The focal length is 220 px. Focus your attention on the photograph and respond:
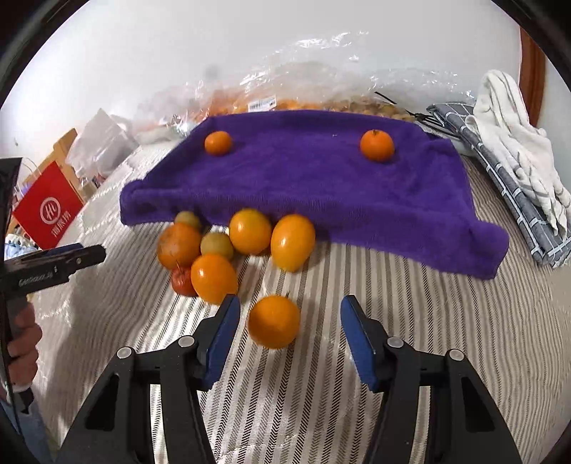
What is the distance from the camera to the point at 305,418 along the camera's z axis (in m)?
0.095

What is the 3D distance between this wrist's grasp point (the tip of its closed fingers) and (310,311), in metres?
0.019

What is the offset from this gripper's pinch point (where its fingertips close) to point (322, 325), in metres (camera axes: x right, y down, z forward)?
(0.019, 0.016, 0.004)

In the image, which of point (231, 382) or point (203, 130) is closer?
point (231, 382)

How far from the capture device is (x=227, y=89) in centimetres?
36.5

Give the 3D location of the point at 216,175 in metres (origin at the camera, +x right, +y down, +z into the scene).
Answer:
(-0.089, -0.081, 0.245)

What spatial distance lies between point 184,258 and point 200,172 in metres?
0.149

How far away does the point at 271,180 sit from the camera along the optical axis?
22.6 cm

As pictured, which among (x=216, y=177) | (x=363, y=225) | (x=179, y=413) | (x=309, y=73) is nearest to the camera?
(x=179, y=413)

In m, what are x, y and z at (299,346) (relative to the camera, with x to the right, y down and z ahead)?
(0.006, 0.065, 0.125)

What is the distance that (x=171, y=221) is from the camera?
0.207 meters

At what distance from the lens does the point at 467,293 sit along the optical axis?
12.9cm

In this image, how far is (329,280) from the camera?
0.503 feet

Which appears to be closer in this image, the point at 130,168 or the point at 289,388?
the point at 289,388

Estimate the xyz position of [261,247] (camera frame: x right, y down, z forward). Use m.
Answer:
(-0.021, 0.004, 0.162)

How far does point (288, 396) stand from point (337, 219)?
0.406 feet

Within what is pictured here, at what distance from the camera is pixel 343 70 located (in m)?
0.296

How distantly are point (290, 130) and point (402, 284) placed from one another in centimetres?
25.9

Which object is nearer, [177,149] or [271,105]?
[177,149]

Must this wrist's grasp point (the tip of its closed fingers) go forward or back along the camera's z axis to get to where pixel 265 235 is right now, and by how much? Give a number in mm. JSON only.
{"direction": "forward", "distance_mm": 31}

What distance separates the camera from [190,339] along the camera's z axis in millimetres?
73

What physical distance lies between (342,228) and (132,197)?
0.215m

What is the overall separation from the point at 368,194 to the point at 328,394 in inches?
6.78

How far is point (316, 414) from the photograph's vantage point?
0.316ft

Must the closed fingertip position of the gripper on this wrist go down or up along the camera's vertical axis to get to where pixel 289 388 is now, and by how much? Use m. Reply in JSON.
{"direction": "down", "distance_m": 0.049}

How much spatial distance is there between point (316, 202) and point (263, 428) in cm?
15.2

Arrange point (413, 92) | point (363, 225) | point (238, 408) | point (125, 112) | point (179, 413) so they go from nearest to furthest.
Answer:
point (179, 413) < point (238, 408) < point (363, 225) < point (413, 92) < point (125, 112)
